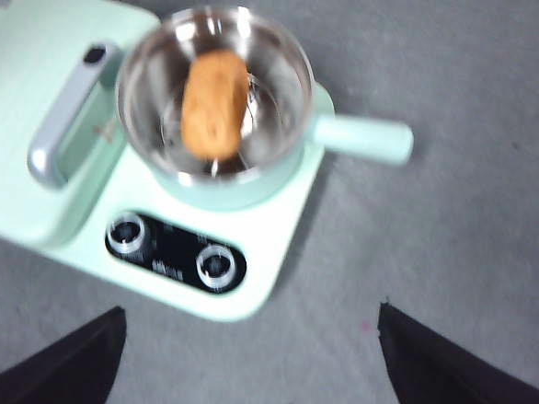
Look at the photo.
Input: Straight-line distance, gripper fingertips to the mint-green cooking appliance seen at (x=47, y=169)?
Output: 279 mm in a straight line.
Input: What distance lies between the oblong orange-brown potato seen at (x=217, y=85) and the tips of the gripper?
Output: The fingertips are 238 mm from the oblong orange-brown potato seen at (x=217, y=85).
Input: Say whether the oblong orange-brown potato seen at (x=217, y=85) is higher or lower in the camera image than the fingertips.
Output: The oblong orange-brown potato seen at (x=217, y=85) is higher in the camera image.
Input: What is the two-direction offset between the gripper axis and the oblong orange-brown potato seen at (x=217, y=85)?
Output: Aligning the claw with the oblong orange-brown potato seen at (x=217, y=85) in the gripper's own frame takes 27 mm left and 53 mm up.
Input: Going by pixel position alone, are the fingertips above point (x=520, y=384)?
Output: Yes.
